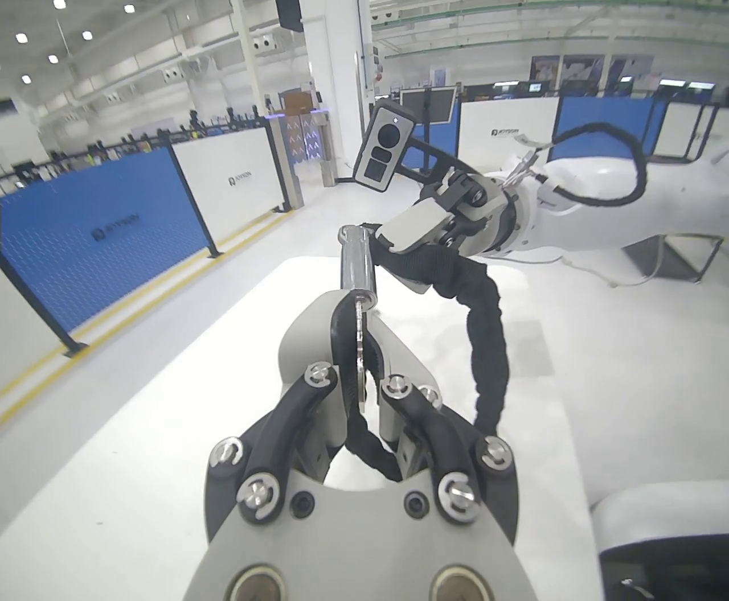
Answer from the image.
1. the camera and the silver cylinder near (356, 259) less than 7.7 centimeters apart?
no
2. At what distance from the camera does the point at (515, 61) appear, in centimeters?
roughly 347.6 centimeters
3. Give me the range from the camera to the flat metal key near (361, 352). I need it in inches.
roughly 4.7 inches
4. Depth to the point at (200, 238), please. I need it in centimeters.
roughly 261.5 centimeters
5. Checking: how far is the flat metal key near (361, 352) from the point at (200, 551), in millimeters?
roughly 284 millimeters
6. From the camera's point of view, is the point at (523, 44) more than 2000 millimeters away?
yes
